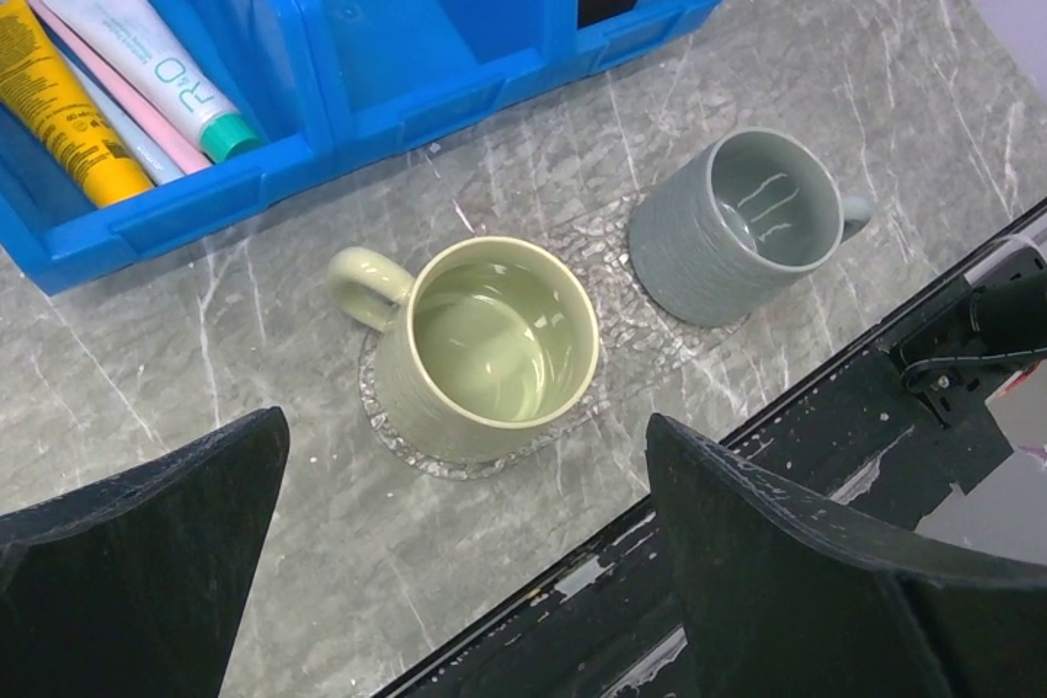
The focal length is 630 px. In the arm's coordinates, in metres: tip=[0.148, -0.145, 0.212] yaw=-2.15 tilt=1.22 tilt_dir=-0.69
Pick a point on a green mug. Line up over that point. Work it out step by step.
Green mug: pixel (489, 323)
Where the gripper would land: (368, 500)
Offset right in the image: about 0.062 m
Offset up in the image: about 0.103 m
Image right, in the arm's axes = (cos(yaw), sin(yaw)) = (cos(-2.15), sin(-2.15)) = (-0.547, -0.837)
Image up, in the arm's axes = (-sin(yaw), cos(yaw)) = (0.837, -0.547)
Move = offset right * image right + offset up * image up = 0.062 * (-0.547, -0.837) + 0.103 * (0.837, -0.547) = (0.052, -0.108) m
New position = tip + move = (0.148, -0.145) + (0.052, -0.108) = (0.200, -0.253) m
Distance to move = sqrt(0.052^2 + (-0.108)^2) = 0.120 m
Lined up before the move (within 0.02 m)? 0.120 >= 0.02, so no
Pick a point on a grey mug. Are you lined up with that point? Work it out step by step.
Grey mug: pixel (746, 218)
Where the gripper would land: (368, 500)
Offset right in the image: about 0.238 m
Offset up in the image: about 0.193 m
Image right, in the arm's axes = (cos(yaw), sin(yaw)) = (cos(-2.15), sin(-2.15)) = (-0.547, -0.837)
Image up, in the arm's axes = (-sin(yaw), cos(yaw)) = (0.837, -0.547)
Move = offset right * image right + offset up * image up = 0.238 * (-0.547, -0.837) + 0.193 * (0.837, -0.547) = (0.031, -0.305) m
New position = tip + move = (0.148, -0.145) + (0.031, -0.305) = (0.179, -0.450) m
Distance to move = sqrt(0.031^2 + (-0.305)^2) = 0.307 m
Lined up (within 0.02 m)? 0.307 >= 0.02, so no
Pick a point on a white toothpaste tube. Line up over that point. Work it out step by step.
White toothpaste tube: pixel (172, 69)
Where the gripper would land: (368, 500)
Offset right in the image: about -0.125 m
Offset up in the image: about 0.220 m
Image right, in the arm's axes = (cos(yaw), sin(yaw)) = (cos(-2.15), sin(-2.15)) = (-0.547, -0.837)
Image up, in the arm's axes = (-sin(yaw), cos(yaw)) = (0.837, -0.547)
Move = offset right * image right + offset up * image up = -0.125 * (-0.547, -0.837) + 0.220 * (0.837, -0.547) = (0.253, -0.016) m
New position = tip + move = (0.148, -0.145) + (0.253, -0.016) = (0.401, -0.161) m
Distance to move = sqrt(0.253^2 + (-0.016)^2) = 0.254 m
Lined up before the move (within 0.02 m)? 0.254 >= 0.02, so no
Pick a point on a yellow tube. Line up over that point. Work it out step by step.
Yellow tube: pixel (0, 44)
Where the gripper would land: (368, 500)
Offset right in the image: about -0.210 m
Offset up in the image: about 0.225 m
Image right, in the arm's axes = (cos(yaw), sin(yaw)) = (cos(-2.15), sin(-2.15)) = (-0.547, -0.837)
Image up, in the arm's axes = (-sin(yaw), cos(yaw)) = (0.837, -0.547)
Move = offset right * image right + offset up * image up = -0.210 * (-0.547, -0.837) + 0.225 * (0.837, -0.547) = (0.303, 0.053) m
New position = tip + move = (0.148, -0.145) + (0.303, 0.053) = (0.451, -0.092) m
Distance to move = sqrt(0.303^2 + 0.053^2) = 0.308 m
Lined up before the move (within 0.02 m)? 0.308 >= 0.02, so no
